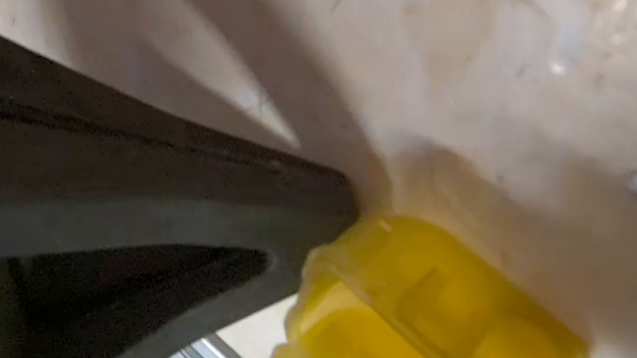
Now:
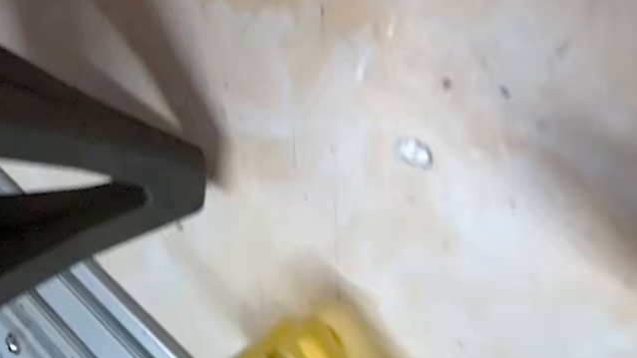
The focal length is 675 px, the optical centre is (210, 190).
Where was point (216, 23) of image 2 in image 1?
out of view
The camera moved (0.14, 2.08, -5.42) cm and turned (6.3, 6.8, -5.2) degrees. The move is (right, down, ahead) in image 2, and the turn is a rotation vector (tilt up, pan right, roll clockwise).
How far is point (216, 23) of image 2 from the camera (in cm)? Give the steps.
Same point in image 1: out of view, so can't triangulate
Estimated depth: about 16.6 cm
